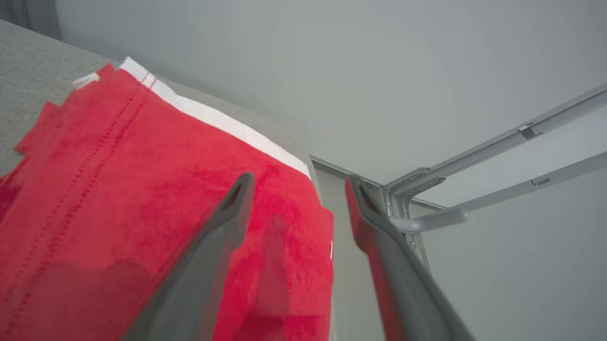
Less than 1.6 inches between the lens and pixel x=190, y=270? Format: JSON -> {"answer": false}
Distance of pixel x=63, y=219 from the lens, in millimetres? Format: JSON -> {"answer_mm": 113}
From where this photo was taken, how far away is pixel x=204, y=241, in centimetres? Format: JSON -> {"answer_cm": 6.9}
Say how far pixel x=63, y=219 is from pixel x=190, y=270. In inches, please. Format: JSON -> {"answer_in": 4.2}
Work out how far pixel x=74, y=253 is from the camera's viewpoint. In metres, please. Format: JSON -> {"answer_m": 0.108}
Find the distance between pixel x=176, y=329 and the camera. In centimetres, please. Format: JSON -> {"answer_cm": 5.0}
